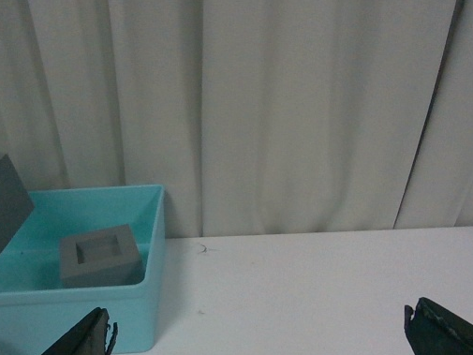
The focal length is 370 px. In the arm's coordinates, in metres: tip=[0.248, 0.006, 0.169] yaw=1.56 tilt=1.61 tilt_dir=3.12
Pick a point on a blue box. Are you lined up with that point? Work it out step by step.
Blue box: at (17, 317)
Where the gripper would land if it went straight down: below the image
Error right in the image ~ -0.210 m
Error up in the image ~ 0.208 m
Image right, in the arm's axes = (cos(yaw), sin(yaw)) = (cos(1.56), sin(1.56)) = (0.011, 1.000)
Image up, in the arm's axes = (-sin(yaw), cos(yaw)) = (-1.000, 0.011)
Move = error right * image right + error up * image up = -0.210 * (0.011, 1.000) + 0.208 * (-1.000, 0.011) = (-0.210, -0.208) m
New position = tip + move = (0.248, 0.006) + (-0.210, -0.208) = (0.038, -0.202) m
Length of the move = sqrt((-0.210)**2 + (-0.208)**2) = 0.296 m
Lined up (within 0.02 m)? 0.296 >= 0.02, so no
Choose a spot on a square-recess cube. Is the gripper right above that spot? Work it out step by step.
Square-recess cube: at (102, 258)
Where the gripper would land if it went straight down: below the image
Error right in the image ~ -0.147 m
Error up in the image ~ 0.299 m
Image right, in the arm's axes = (cos(yaw), sin(yaw)) = (cos(1.56), sin(1.56)) = (0.011, 1.000)
Image up, in the arm's axes = (-sin(yaw), cos(yaw)) = (-1.000, 0.011)
Move = error right * image right + error up * image up = -0.147 * (0.011, 1.000) + 0.299 * (-1.000, 0.011) = (-0.301, -0.144) m
New position = tip + move = (0.248, 0.006) + (-0.301, -0.144) = (-0.053, -0.138) m
Length of the move = sqrt((-0.301)**2 + (-0.144)**2) = 0.334 m
Lined up (within 0.02 m)? 0.334 >= 0.02, so no
